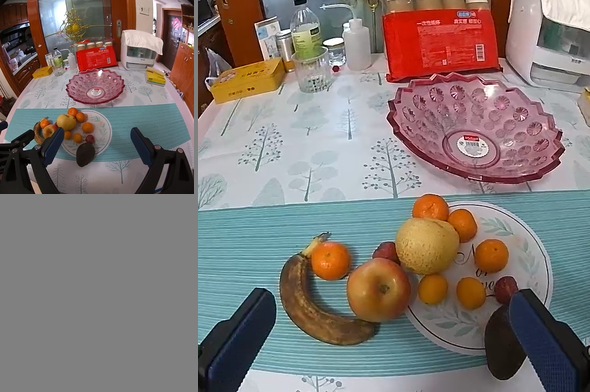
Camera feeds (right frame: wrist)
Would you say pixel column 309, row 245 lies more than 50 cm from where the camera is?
No

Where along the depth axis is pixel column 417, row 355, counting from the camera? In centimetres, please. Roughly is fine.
Approx. 26 cm

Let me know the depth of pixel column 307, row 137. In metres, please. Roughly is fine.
Approx. 0.47 m

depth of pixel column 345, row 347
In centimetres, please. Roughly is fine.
Approx. 26 cm

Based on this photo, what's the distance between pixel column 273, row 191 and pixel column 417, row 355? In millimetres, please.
Approx. 307 mm

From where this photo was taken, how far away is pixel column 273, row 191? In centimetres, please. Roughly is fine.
Approx. 40 cm

